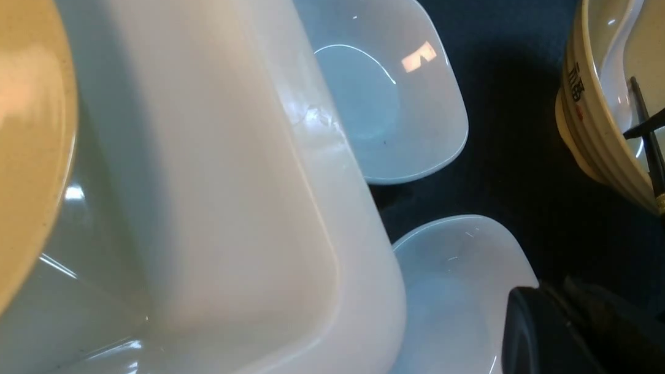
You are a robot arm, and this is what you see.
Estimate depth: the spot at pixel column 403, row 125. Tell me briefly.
Depth: 34.3 centimetres.
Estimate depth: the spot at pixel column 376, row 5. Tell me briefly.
Depth: 34.0 centimetres.
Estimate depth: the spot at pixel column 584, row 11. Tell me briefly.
Depth: 33.9 centimetres.
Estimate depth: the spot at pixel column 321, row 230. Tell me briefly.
Depth: 13.5 centimetres.
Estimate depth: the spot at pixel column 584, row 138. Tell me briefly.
Depth: 36.6 centimetres.
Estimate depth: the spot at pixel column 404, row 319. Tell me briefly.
Depth: 14.0 centimetres.
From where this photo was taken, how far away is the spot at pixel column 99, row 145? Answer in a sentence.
Its depth is about 24.6 centimetres.
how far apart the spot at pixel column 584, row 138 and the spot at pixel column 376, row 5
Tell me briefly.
Around 16.4 centimetres, point to point.
